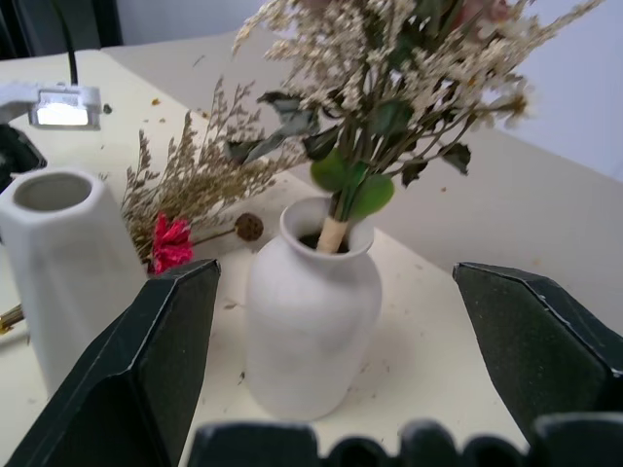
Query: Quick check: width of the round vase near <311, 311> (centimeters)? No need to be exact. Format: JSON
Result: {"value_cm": 8}
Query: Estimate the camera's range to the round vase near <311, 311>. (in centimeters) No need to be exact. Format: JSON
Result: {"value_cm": 20}
